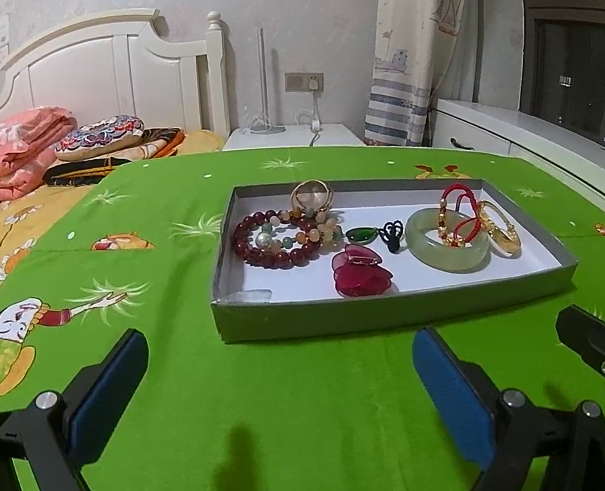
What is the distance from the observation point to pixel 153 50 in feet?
3.737

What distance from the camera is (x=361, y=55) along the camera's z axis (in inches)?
50.46

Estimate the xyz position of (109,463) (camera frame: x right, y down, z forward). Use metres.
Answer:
(-0.096, 0.113, 0.115)

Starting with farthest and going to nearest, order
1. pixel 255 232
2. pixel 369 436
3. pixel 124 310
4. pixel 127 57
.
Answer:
pixel 127 57 → pixel 255 232 → pixel 124 310 → pixel 369 436

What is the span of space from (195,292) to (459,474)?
0.211 m

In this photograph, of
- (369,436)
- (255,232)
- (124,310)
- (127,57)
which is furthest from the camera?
(127,57)

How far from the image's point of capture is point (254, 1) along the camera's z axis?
110.7 centimetres

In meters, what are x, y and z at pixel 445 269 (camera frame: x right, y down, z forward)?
(0.117, 0.020, 0.245)

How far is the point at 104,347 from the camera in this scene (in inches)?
7.00

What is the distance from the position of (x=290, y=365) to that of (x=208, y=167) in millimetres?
369

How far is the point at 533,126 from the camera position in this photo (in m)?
0.630

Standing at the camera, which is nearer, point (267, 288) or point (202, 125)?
point (267, 288)

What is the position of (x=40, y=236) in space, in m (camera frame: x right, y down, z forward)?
(-0.667, -0.022, 0.625)

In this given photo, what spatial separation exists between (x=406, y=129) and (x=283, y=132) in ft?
1.663

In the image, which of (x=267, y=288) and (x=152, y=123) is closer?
(x=267, y=288)

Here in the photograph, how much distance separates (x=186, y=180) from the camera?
425 millimetres

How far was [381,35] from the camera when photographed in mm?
1028

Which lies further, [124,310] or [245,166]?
[245,166]

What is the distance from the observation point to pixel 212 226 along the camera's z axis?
31.1cm

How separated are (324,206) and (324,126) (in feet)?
3.889

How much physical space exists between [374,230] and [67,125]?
5.181 feet

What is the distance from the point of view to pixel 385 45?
1023mm

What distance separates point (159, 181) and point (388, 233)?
0.328 m
